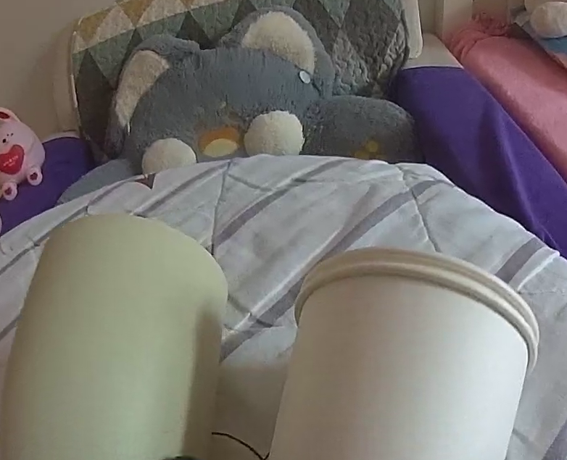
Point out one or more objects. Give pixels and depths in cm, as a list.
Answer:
- pale green cup [111, 382]: 11.3 cm

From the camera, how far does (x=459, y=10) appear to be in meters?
0.903

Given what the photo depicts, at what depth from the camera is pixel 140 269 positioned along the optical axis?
5.34 inches

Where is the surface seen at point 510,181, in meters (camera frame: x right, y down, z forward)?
(0.255, -0.067, 0.472)

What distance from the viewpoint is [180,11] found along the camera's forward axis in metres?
0.829

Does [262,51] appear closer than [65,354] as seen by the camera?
No

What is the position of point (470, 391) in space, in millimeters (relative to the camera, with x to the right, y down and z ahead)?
(42, 36, 91)

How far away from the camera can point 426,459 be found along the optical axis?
8.2 cm

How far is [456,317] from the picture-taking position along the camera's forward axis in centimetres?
9.9

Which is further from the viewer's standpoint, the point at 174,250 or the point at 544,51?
the point at 544,51

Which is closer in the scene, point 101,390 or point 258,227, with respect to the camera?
point 101,390

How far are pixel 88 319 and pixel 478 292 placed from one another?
108 mm

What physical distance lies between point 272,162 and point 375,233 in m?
0.105

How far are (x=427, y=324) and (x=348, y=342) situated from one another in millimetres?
19

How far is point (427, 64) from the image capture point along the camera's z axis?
2.603 ft

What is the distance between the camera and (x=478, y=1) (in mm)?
901

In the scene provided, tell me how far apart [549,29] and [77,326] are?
94.8 centimetres

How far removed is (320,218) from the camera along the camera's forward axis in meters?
0.236
